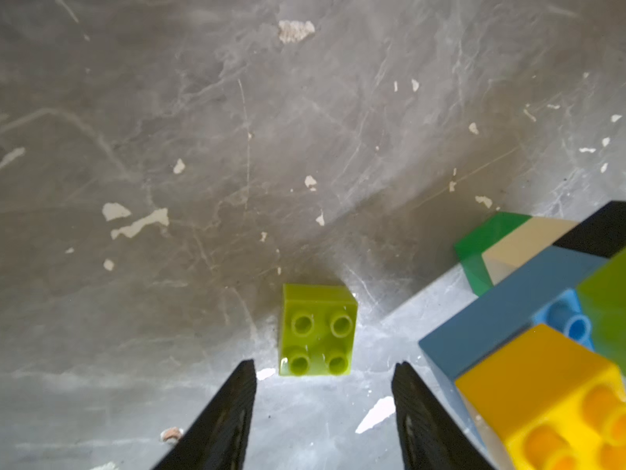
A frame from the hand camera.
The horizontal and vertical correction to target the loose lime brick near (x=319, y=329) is 0.0 cm to the left and 0.4 cm up.
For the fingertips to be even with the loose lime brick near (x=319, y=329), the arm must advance 1.8 cm.
